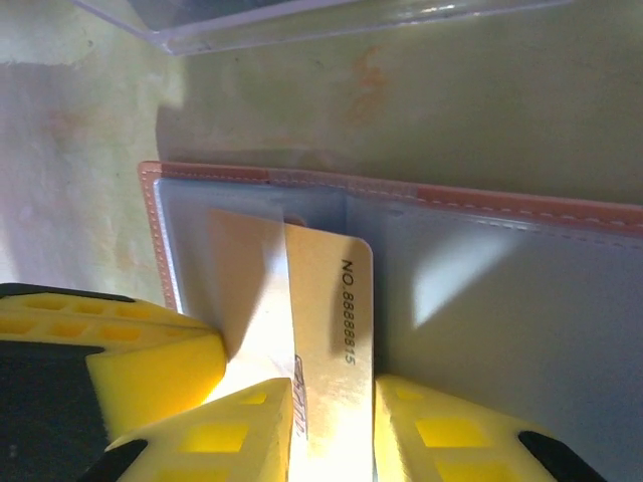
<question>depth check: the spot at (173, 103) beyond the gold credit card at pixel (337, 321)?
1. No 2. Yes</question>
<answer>2.</answer>
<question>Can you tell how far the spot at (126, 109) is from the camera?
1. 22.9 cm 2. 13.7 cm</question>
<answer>2.</answer>
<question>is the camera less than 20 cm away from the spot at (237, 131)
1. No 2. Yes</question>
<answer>2.</answer>
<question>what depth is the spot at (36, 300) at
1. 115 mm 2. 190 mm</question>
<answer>1.</answer>
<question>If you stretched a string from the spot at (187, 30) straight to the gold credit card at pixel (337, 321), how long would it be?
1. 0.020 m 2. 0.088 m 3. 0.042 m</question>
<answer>2.</answer>
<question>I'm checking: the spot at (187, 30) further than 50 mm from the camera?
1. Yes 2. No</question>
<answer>1.</answer>
